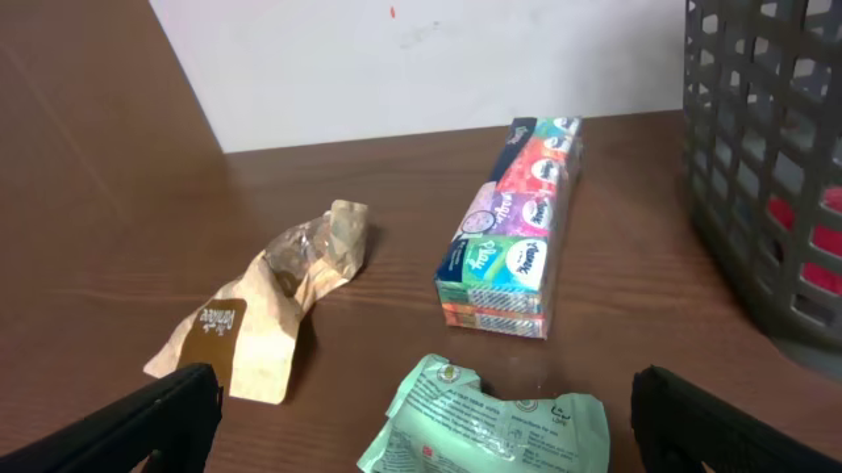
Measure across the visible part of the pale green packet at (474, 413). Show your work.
True span ≈ 11.2 cm
Opposite edges: (387, 413), (604, 413)
Apparent span = 604 − 387 = 217 px
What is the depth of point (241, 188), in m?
0.609
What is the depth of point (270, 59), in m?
0.636
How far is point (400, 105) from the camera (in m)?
0.633
